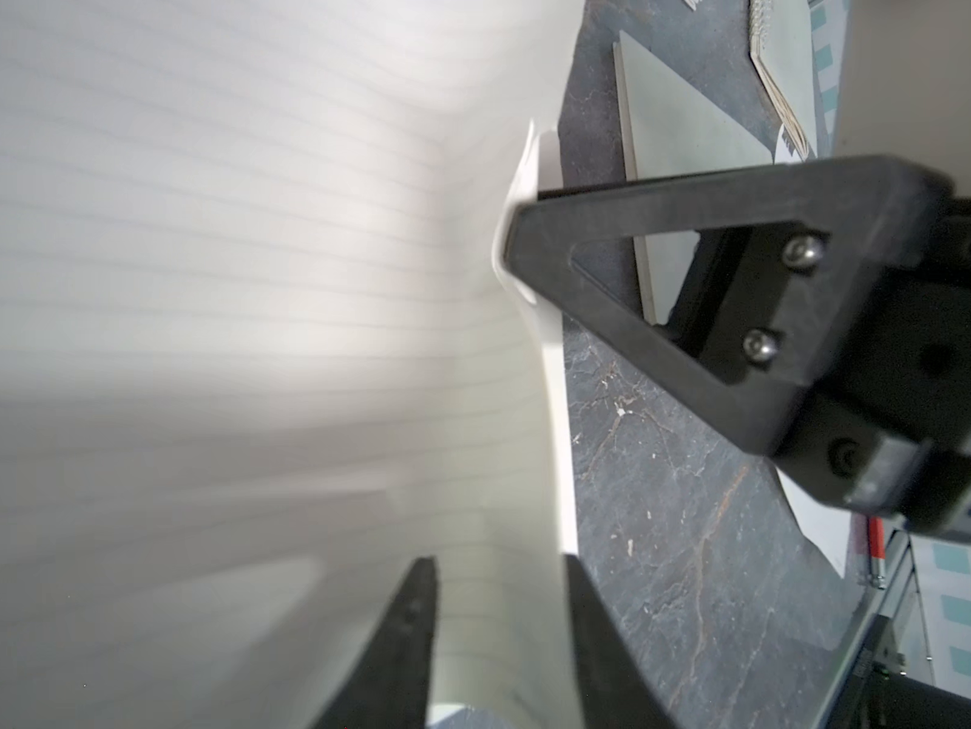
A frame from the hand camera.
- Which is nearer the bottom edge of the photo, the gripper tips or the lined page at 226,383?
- The gripper tips.
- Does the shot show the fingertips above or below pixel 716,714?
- Above.
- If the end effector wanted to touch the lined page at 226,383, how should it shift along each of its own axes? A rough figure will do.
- Left 6cm / up 4cm / forward 1cm.
